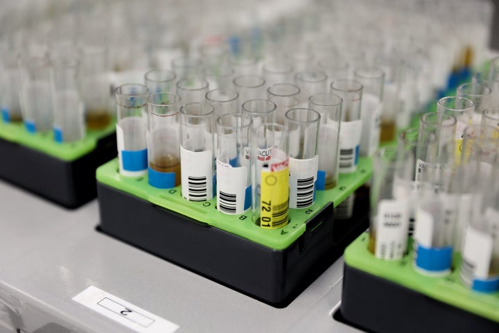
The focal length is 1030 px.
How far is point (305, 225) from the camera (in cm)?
44.9
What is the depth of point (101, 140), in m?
0.531
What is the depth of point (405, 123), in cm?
55.0
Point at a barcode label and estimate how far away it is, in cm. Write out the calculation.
Pixel: (196, 175)
Edge pixels: (193, 151), (199, 200)
Size in pixels = sqrt((199 - 193)^2 + (200 - 151)^2) = 49 px
Physical size: about 2.2 cm
Depth = focal length * physical size / size in pixels = 1030 * 2.2 / 49 = 46.2 cm
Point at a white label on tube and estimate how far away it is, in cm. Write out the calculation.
Pixel: (391, 229)
Edge pixels: (389, 259), (394, 200)
Size in pixels = sqrt((394 - 389)^2 + (259 - 200)^2) = 59 px
Physical size: about 2.4 cm
Depth = focal length * physical size / size in pixels = 1030 * 2.4 / 59 = 41.9 cm
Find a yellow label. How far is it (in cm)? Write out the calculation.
Pixel: (274, 196)
Edge pixels: (272, 228), (278, 164)
Size in pixels = sqrt((278 - 272)^2 + (228 - 164)^2) = 64 px
Physical size: about 2.8 cm
Depth = focal length * physical size / size in pixels = 1030 * 2.8 / 64 = 45.1 cm
